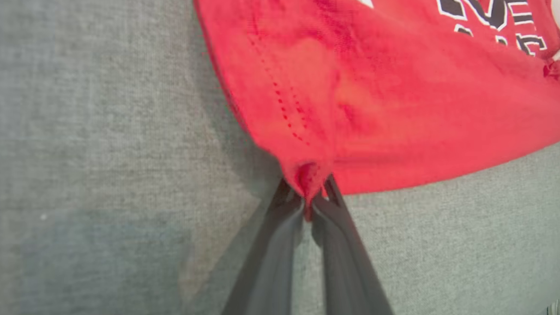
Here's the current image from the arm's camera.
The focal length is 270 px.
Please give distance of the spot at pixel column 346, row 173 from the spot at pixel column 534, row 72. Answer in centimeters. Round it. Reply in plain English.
~20 centimetres
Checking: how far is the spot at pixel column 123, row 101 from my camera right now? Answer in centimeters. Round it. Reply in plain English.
Somewhere near 8 centimetres.
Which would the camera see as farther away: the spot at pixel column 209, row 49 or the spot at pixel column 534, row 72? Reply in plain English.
The spot at pixel column 534, row 72 is further away.
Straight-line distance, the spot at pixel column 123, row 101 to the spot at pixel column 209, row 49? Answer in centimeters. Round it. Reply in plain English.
About 3 centimetres, straight-line.
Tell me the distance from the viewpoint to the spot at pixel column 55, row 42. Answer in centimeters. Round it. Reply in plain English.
It's roughly 8 centimetres from the lens.
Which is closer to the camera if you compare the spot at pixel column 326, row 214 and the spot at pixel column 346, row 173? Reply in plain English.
The spot at pixel column 326, row 214 is in front.
